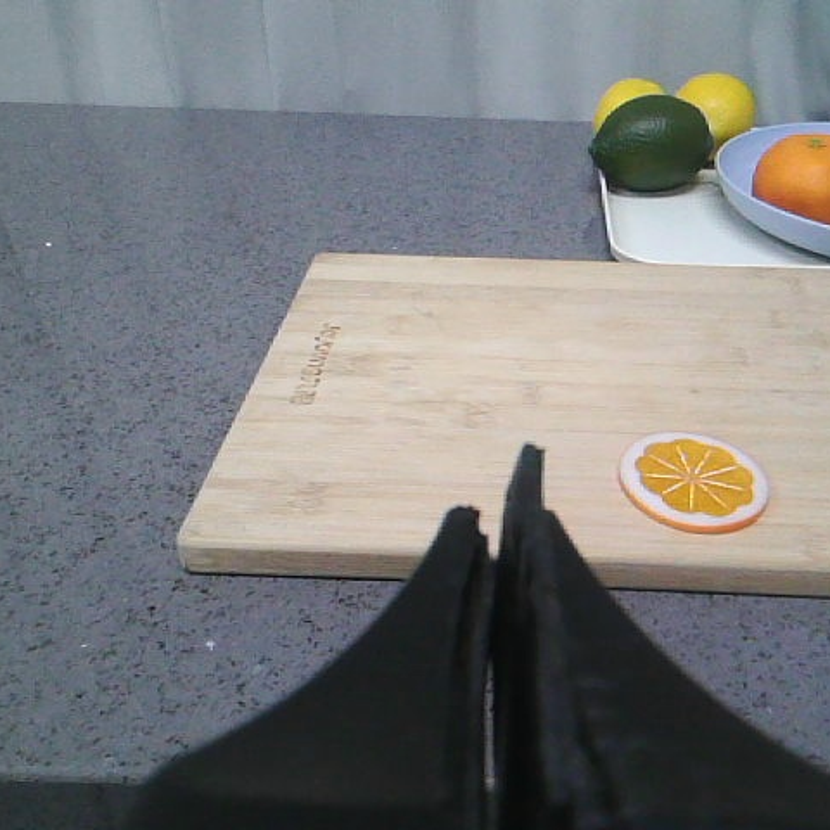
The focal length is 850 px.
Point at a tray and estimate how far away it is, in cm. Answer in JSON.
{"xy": [690, 225], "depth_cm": 59.2}
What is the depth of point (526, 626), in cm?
9.3
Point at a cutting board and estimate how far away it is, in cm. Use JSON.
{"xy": [410, 372], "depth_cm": 40.6}
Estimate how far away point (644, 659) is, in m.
0.079
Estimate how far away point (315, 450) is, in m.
0.355
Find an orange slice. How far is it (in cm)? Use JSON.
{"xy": [694, 483], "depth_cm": 33.7}
